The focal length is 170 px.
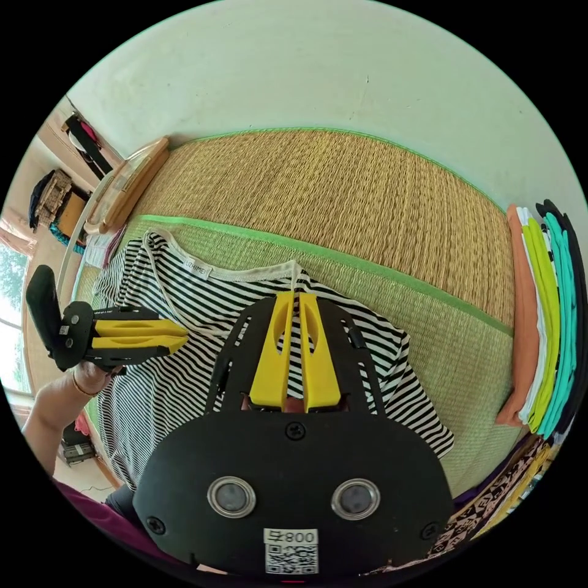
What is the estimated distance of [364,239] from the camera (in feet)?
0.635

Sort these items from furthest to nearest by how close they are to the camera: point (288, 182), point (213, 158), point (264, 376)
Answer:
1. point (213, 158)
2. point (288, 182)
3. point (264, 376)

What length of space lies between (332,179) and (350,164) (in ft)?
0.156

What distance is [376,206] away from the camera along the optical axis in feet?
0.645

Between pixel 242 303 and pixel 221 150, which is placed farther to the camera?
pixel 221 150

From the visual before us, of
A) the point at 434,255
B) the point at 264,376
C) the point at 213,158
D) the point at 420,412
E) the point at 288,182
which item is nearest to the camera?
the point at 264,376

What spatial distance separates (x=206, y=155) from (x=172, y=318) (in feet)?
1.186

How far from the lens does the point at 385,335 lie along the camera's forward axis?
0.533 feet

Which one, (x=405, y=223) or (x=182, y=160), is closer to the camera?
(x=405, y=223)

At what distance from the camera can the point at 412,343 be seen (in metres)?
0.163

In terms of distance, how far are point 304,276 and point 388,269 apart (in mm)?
99

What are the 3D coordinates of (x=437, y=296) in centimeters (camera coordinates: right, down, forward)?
(17.6, -0.2, 16.6)

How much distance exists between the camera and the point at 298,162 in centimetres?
23.0

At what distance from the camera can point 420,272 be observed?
0.577 feet

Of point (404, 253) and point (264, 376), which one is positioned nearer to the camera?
point (264, 376)

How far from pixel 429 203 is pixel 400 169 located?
75mm

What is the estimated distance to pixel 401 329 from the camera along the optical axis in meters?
0.163

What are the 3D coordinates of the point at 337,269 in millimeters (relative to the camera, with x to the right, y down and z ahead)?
(52, -32, 192)

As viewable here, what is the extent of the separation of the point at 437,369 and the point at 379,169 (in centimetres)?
29.3

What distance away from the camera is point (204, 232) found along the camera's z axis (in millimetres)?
234

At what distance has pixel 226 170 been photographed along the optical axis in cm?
25.6

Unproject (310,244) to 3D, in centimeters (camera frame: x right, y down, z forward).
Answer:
(2.2, -6.5, 20.2)

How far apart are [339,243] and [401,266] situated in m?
0.082
